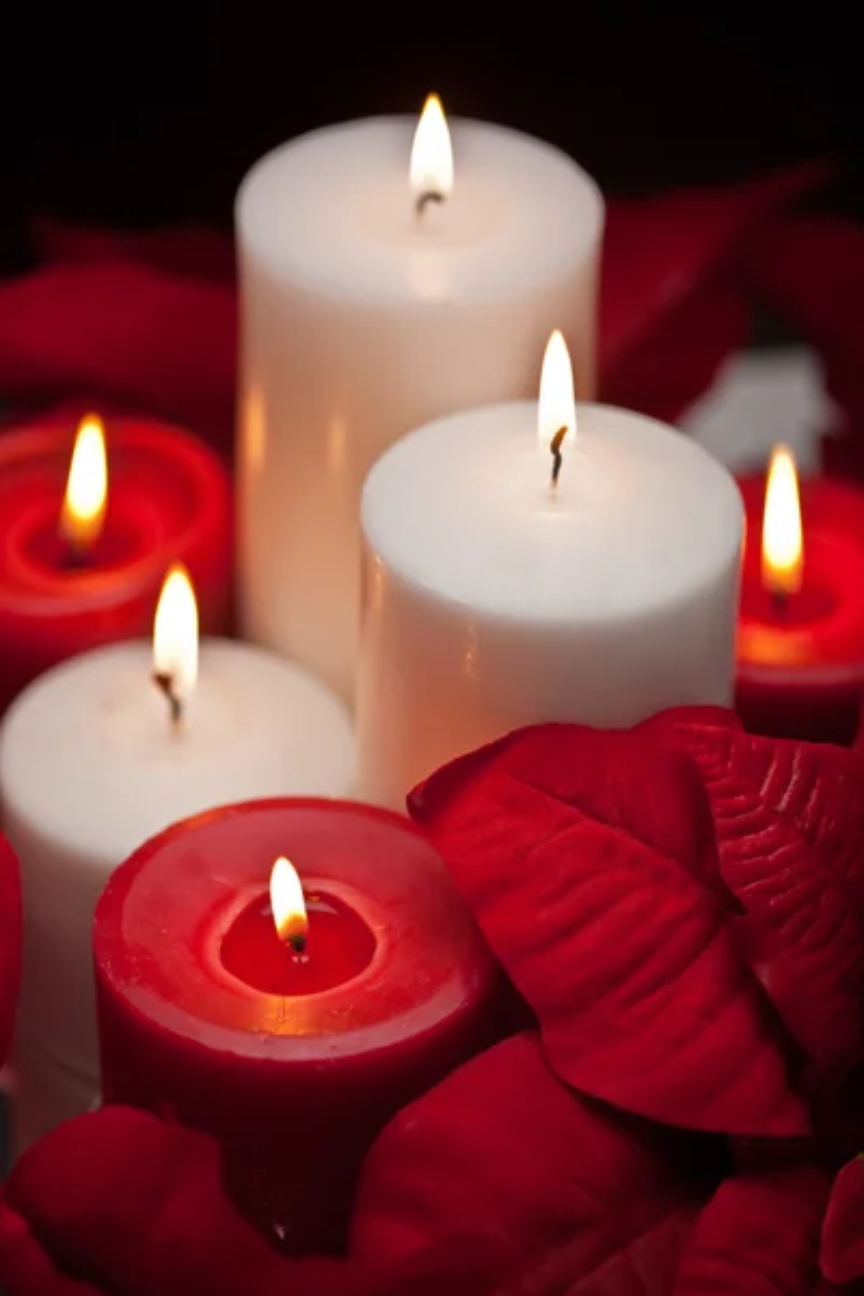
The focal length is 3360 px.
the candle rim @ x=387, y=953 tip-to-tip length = 70 mm.
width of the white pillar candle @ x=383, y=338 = 74 mm.
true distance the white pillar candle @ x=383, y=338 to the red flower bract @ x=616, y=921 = 139 mm.
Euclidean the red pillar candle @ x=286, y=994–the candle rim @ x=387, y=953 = 20 mm.
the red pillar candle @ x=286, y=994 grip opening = 68 mm.
